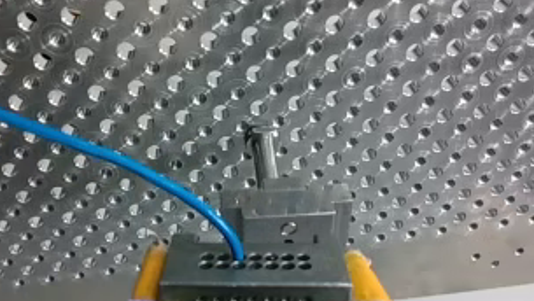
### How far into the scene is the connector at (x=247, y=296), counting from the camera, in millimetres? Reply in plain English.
The range from the camera to the connector at (x=247, y=296) is 111 mm.

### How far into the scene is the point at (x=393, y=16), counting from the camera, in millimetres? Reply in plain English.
The range from the camera to the point at (x=393, y=16) is 258 mm.

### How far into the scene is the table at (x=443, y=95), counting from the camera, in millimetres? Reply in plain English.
The range from the camera to the table at (x=443, y=95) is 286 mm.

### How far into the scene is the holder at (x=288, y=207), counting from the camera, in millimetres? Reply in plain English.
The range from the camera to the holder at (x=288, y=207) is 172 mm.

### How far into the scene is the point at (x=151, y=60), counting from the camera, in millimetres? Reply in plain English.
The range from the camera to the point at (x=151, y=60) is 259 mm.

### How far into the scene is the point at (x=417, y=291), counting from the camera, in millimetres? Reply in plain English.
The range from the camera to the point at (x=417, y=291) is 381 mm.

